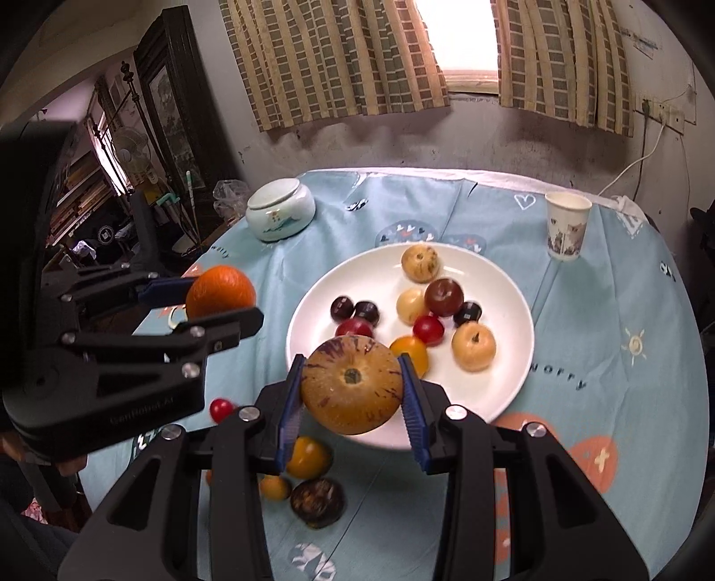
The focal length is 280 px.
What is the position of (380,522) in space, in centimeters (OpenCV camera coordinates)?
(2.1, 18.8, 16.4)

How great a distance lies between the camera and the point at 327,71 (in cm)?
75.1

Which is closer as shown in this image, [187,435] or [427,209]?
[187,435]

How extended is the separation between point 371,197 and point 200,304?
1.446 feet

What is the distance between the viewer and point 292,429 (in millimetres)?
81

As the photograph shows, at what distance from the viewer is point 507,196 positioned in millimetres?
421

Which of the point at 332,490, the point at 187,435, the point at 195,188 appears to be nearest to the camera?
the point at 187,435

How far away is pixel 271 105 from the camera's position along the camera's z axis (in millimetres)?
1015

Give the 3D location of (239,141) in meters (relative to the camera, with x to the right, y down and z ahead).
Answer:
(-0.663, -0.876, 1.323)

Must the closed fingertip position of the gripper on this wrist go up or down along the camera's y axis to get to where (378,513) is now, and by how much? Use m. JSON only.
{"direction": "down", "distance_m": 0.144}

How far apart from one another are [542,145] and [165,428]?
3.603 feet

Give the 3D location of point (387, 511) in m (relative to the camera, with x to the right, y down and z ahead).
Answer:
(0.027, 0.179, 0.170)

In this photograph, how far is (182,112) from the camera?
105.3 centimetres

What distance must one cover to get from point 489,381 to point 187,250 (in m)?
2.289

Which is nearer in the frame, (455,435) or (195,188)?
(455,435)

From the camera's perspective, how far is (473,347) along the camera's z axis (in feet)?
0.741

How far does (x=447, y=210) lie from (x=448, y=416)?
1.383 feet

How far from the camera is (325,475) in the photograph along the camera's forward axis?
0.665 ft

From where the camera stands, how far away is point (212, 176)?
1.360 m

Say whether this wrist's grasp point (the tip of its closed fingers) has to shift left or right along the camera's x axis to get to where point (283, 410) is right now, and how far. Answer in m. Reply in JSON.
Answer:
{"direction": "left", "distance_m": 0.023}

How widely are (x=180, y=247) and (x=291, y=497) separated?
95.59 inches

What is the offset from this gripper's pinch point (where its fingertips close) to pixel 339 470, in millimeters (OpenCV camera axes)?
(-14, 120, 75)

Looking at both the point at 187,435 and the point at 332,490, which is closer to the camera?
the point at 187,435

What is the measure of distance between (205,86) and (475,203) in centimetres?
157.2

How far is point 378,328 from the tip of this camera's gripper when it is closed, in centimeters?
17.4

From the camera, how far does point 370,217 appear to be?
0.467m

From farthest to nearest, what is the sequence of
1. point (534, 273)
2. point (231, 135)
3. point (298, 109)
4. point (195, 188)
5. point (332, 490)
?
point (195, 188)
point (231, 135)
point (298, 109)
point (534, 273)
point (332, 490)
